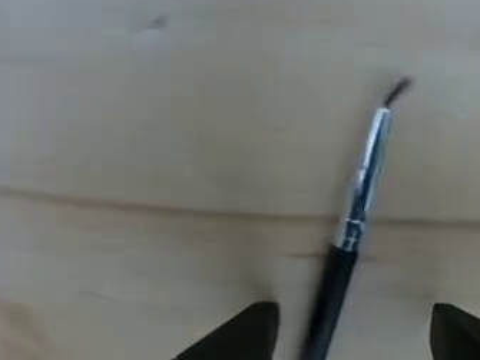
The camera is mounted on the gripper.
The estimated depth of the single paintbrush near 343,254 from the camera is 0.102 m.
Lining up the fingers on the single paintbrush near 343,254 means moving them 0.003 m to the left and 0.017 m up.
